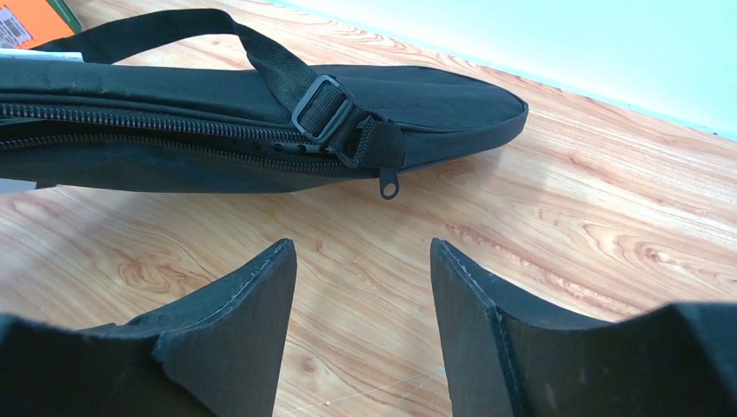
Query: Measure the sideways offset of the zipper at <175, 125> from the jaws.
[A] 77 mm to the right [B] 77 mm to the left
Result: B
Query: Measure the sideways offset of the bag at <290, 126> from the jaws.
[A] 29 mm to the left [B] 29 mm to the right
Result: A
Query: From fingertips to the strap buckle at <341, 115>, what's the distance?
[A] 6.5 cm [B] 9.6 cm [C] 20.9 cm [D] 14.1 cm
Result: A
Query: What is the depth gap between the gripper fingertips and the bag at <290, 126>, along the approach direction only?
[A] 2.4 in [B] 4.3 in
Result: A
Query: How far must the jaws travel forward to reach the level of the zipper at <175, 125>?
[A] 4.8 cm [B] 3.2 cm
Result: A
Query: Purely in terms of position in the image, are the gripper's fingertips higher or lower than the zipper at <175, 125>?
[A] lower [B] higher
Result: A
